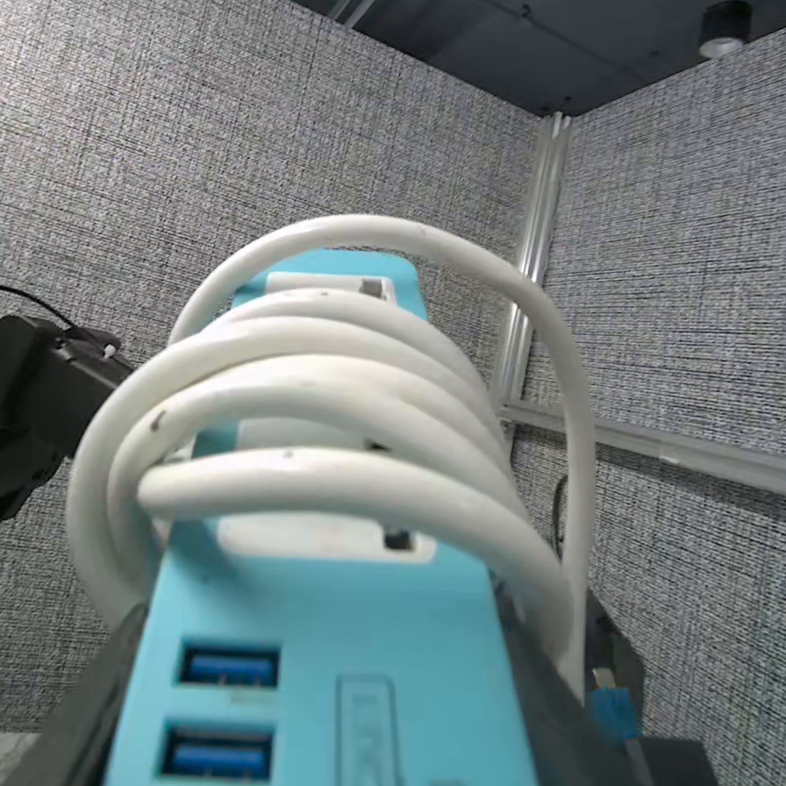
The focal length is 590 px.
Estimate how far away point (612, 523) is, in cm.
77.5
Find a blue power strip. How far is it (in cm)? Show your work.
Pixel: (322, 718)
Opposite edges: (131, 681), (512, 681)
Size in pixels = 512 − 131 = 381 px
True size ≈ 4.7 cm
Distance from the camera = focal length × true size / size in pixels = 590 × 4.7 / 381 = 7.3 cm
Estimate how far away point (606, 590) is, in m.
0.76
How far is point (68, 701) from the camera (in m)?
0.07
